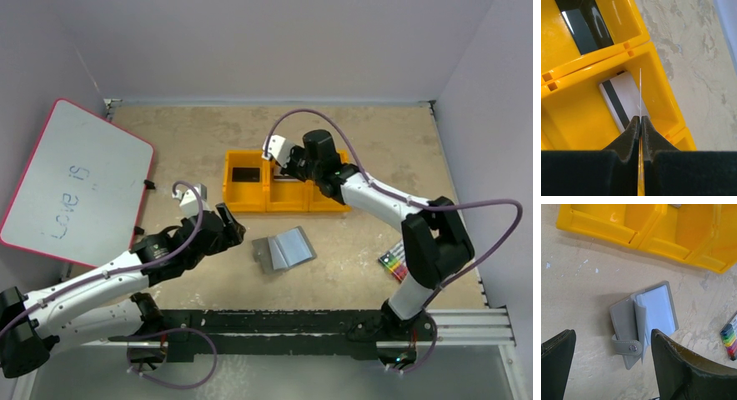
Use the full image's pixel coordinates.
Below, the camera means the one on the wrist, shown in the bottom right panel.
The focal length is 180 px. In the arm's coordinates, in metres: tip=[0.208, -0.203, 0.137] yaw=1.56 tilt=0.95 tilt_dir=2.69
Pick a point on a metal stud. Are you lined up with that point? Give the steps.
Metal stud: at (633, 347)
Going straight down, the gripper lands at: (571, 320)
Gap right in the picture ≈ 0.068 m
Gap up in the picture ≈ -0.035 m
Picture right, in the arm's axes = (cos(yaw), sin(yaw)) = (cos(1.56), sin(1.56)) = (0.011, 1.000)
Picture up, in the arm's axes = (-sin(yaw), cos(yaw)) = (-1.000, 0.011)
Move = gap right * picture right + gap up * picture up = 0.068 * (0.011, 1.000) + (-0.035) * (-1.000, 0.011) = (0.036, 0.068) m
Target = tip + move = (0.208, -0.203) + (0.036, 0.068) = (0.244, -0.135) m
Length of the move = sqrt(0.036^2 + 0.068^2) = 0.077 m
Lined up (within 0.02 m)? 0.077 >= 0.02, so no
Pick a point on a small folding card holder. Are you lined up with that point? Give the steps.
Small folding card holder: at (658, 311)
Going straight down, the gripper lands at: (571, 320)
Gap right in the picture ≈ 0.156 m
Gap up in the picture ≈ 0.009 m
Picture right, in the arm's axes = (cos(yaw), sin(yaw)) = (cos(1.56), sin(1.56)) = (0.011, 1.000)
Picture up, in the arm's axes = (-sin(yaw), cos(yaw)) = (-1.000, 0.011)
Move = gap right * picture right + gap up * picture up = 0.156 * (0.011, 1.000) + 0.009 * (-1.000, 0.011) = (-0.007, 0.156) m
Target = tip + move = (0.208, -0.203) + (-0.007, 0.156) = (0.201, -0.047) m
Length of the move = sqrt((-0.007)^2 + 0.156^2) = 0.156 m
Lined up (within 0.02 m)? 0.156 >= 0.02, so no
